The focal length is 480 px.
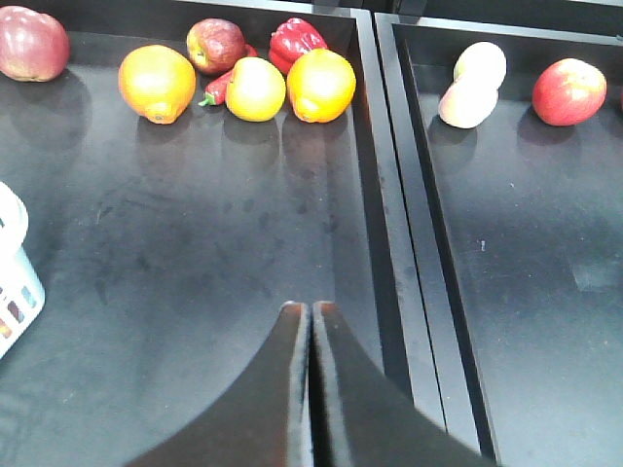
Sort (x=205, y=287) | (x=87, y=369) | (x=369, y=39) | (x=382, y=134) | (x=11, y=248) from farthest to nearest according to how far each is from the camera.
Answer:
1. (x=369, y=39)
2. (x=382, y=134)
3. (x=205, y=287)
4. (x=87, y=369)
5. (x=11, y=248)

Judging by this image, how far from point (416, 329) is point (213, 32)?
1.526 ft

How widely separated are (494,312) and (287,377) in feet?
1.647

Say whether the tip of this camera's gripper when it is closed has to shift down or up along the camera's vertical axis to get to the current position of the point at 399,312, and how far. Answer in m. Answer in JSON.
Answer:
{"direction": "down", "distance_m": 0.062}

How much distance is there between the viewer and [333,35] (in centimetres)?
73.5

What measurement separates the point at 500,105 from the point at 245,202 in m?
0.430

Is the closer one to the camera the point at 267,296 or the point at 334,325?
the point at 334,325

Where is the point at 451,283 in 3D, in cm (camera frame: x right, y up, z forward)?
(14.7, -7.2, 52.2)

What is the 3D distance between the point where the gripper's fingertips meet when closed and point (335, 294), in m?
0.414

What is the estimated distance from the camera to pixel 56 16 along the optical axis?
704 mm

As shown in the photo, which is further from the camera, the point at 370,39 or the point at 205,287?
the point at 370,39

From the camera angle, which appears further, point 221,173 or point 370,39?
point 370,39

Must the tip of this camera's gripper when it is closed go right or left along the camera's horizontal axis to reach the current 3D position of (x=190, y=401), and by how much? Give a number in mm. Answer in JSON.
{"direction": "left", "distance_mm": 115}

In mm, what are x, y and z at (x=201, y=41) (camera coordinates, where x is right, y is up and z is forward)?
(-151, 234, 647)

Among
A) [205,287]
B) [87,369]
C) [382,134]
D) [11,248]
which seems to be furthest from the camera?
[382,134]

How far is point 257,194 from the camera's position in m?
0.595

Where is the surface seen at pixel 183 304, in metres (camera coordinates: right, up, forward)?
(-0.135, -0.090, 0.500)

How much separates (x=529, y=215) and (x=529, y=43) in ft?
0.992

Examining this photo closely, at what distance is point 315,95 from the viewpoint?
0.626 m

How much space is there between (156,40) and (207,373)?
20.26 inches

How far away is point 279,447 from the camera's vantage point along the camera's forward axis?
6.3 centimetres

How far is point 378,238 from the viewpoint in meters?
0.541

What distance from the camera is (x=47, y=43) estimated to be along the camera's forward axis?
0.607 meters

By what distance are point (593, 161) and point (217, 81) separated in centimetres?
54.3

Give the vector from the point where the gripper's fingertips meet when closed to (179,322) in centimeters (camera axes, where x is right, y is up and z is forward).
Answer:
(-13.6, -7.7, 36.8)

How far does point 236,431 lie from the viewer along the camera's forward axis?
67 mm

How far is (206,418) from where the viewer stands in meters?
0.071
